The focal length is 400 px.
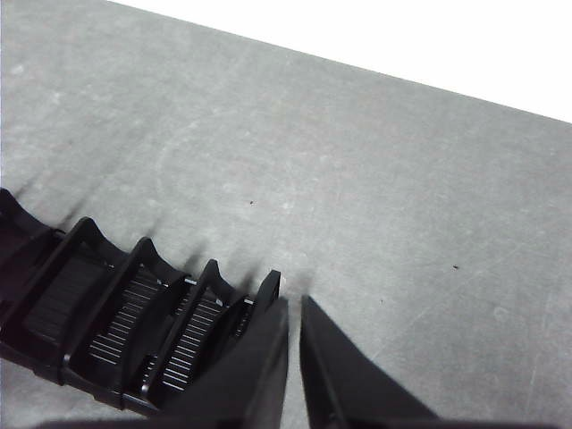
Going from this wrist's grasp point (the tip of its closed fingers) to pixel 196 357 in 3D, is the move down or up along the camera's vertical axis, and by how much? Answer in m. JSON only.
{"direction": "down", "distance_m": 0.084}

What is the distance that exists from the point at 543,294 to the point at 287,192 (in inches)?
11.14

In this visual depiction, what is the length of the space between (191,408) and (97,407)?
1.006ft

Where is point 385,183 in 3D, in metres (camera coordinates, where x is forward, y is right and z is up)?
(0.475, 0.109, 0.035)

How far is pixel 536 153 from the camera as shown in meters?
0.527

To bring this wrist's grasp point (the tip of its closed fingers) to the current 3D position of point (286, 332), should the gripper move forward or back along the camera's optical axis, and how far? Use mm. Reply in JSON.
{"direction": "back", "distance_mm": 19}

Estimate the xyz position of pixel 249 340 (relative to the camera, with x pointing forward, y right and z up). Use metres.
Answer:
(0.093, -0.010, -0.029)

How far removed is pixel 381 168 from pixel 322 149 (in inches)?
2.98

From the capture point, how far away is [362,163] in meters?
0.492

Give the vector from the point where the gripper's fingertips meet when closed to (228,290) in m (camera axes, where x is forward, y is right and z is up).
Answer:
(0.224, -0.057, -0.037)

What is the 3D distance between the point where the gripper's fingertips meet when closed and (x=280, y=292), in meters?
0.266

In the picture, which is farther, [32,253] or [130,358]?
[32,253]

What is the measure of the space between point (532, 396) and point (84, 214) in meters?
0.454

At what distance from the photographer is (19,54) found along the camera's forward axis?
557 mm

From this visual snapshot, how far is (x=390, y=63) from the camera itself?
1.949 ft

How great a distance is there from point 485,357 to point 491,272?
0.091 m

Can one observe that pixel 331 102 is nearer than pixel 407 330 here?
No

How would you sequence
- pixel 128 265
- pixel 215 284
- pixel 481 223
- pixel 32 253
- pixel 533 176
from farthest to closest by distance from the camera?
pixel 533 176, pixel 481 223, pixel 32 253, pixel 215 284, pixel 128 265

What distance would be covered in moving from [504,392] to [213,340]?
0.253 m

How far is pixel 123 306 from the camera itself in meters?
0.349

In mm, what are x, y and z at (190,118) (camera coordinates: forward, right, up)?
(512, -130, 120)

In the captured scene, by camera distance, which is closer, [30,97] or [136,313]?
[136,313]

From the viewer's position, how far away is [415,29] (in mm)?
547

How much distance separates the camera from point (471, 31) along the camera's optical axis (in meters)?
0.527

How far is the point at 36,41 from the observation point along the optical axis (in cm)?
57.7

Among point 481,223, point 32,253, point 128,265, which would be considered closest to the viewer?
point 128,265

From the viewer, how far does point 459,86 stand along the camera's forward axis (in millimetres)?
585
